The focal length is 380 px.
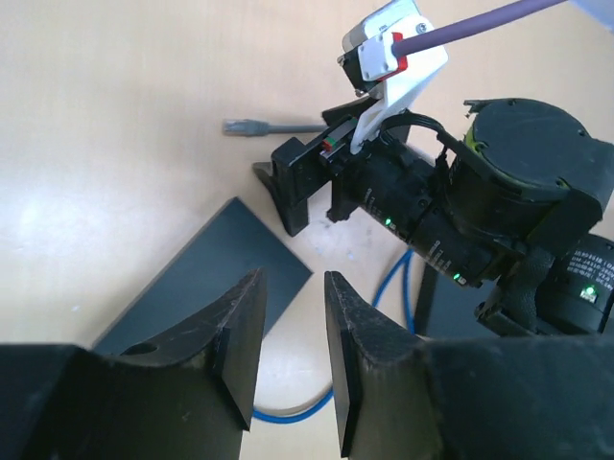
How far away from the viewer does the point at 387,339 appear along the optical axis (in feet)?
0.26

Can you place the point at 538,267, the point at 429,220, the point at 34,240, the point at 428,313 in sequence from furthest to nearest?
the point at 428,313 > the point at 34,240 > the point at 429,220 > the point at 538,267

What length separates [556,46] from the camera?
0.62m

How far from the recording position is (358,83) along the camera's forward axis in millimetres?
210

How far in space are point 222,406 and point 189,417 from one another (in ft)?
0.07

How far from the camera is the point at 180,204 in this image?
31.4 centimetres

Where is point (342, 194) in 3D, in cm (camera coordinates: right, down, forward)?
(2.4, -3.0, 26.9)

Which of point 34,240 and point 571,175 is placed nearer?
point 571,175

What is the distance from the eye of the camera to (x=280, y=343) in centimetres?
35.0

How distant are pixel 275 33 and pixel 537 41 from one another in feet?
1.55

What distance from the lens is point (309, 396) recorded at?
36.1cm

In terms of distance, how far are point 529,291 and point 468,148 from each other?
9.1cm

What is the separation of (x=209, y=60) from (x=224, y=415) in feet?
1.07

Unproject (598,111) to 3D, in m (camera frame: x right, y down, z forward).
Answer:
(0.526, -0.226, 0.677)

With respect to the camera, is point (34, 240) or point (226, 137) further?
point (226, 137)

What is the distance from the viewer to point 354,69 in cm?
20.6

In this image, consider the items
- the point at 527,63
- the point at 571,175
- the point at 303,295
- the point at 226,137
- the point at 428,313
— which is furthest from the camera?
the point at 527,63

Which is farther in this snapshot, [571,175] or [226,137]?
[226,137]

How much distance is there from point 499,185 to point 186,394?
16.3cm

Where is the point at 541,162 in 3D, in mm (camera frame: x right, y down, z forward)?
(104, -33, 167)

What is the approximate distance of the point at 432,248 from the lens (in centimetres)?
23.8

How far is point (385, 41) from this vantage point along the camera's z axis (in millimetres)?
186
